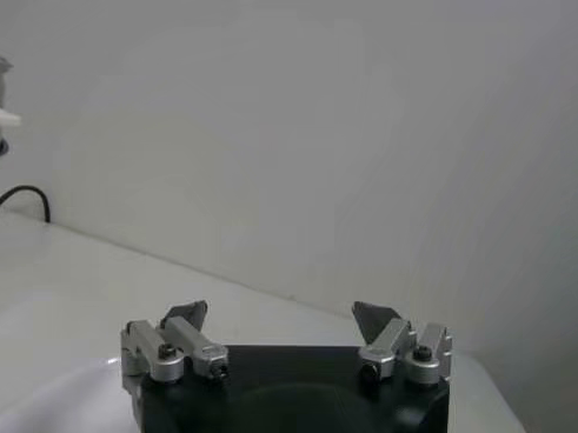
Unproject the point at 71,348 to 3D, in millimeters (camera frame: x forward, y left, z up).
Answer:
(325, 192, -117)

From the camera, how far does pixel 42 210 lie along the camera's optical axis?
56.1cm

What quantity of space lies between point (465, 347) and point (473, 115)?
0.29m

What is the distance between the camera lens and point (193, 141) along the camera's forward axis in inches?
19.92

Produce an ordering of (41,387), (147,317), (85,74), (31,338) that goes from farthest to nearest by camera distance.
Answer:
1. (85,74)
2. (147,317)
3. (31,338)
4. (41,387)

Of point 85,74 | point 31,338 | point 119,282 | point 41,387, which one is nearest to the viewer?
point 41,387

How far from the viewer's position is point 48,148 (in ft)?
1.77

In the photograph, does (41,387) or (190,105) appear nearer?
(41,387)

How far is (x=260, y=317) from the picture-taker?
472mm

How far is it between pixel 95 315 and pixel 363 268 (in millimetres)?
323

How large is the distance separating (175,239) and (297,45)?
0.992 feet

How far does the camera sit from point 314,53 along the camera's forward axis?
46.1 centimetres

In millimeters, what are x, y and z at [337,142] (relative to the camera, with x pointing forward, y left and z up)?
(479, -58, 90)

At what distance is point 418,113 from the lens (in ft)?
1.51

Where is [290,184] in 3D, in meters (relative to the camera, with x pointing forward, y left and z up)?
(0.499, -0.001, 0.042)

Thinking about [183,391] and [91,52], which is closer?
[183,391]

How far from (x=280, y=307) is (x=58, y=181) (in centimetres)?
37.5

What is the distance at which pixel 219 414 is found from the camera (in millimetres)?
120

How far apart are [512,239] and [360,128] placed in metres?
0.22

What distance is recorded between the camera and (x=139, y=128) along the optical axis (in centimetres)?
51.3

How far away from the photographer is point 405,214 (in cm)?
48.6

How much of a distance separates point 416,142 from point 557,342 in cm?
30.5

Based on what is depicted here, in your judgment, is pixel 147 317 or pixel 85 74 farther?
pixel 85 74
